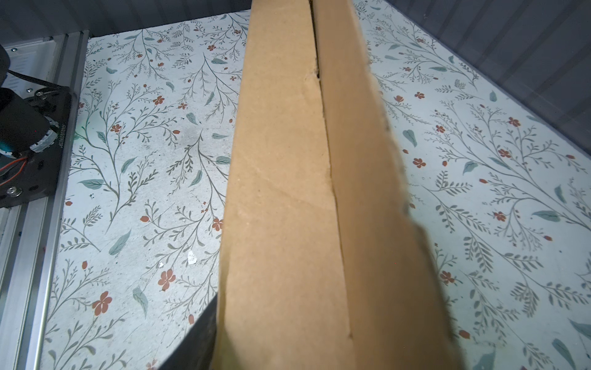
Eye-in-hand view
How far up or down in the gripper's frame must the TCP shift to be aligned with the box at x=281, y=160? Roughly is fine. up 5 centimeters
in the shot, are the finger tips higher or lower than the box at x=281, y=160 lower
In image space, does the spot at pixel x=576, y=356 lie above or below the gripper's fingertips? below
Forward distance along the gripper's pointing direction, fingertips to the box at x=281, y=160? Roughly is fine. 3 centimeters
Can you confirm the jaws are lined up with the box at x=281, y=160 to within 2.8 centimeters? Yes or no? no
